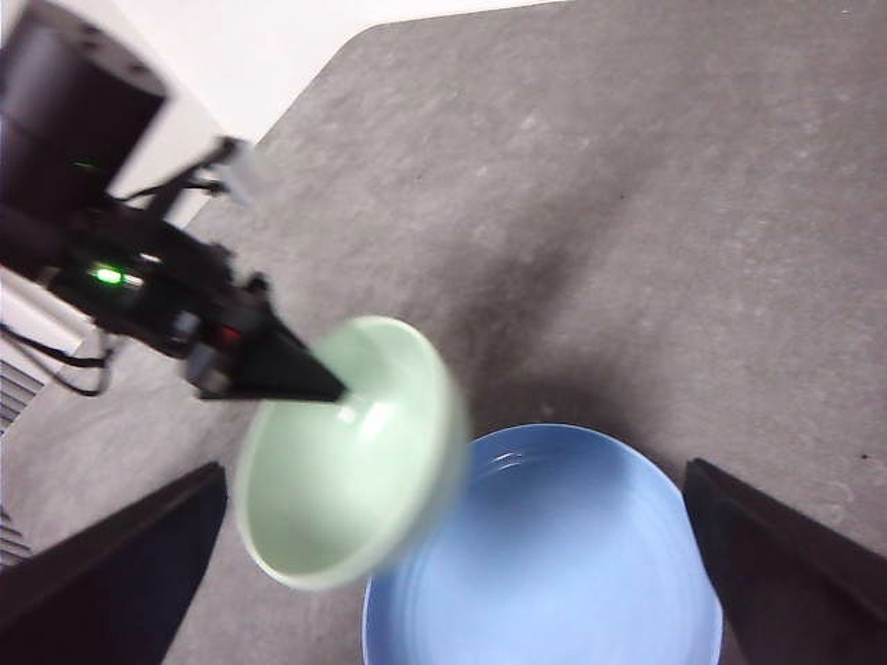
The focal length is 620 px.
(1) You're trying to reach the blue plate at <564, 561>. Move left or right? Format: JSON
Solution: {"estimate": "right"}
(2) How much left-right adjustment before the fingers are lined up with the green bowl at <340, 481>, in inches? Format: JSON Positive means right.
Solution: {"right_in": -2.6}
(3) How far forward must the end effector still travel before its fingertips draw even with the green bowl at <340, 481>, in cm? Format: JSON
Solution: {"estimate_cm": 20.0}
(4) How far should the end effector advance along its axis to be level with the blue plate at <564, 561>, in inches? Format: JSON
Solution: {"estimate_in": 7.2}
